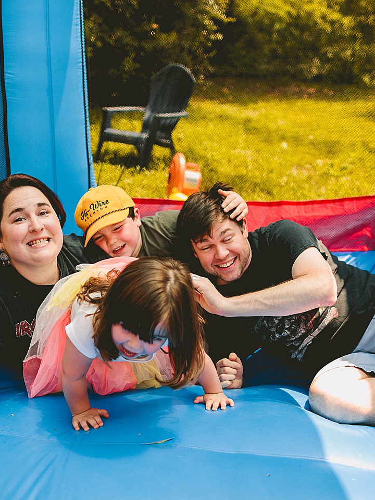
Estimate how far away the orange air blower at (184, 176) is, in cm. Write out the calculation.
Edges: (181, 153), (181, 200)
Real span ≈ 28.4 cm
Apparent span = 200 - 153 = 47 px
Focal length ≈ 510 px
Distance from the camera = focal length · real span / apparent span = 510 · 28.4 / 47 = 308.2 cm
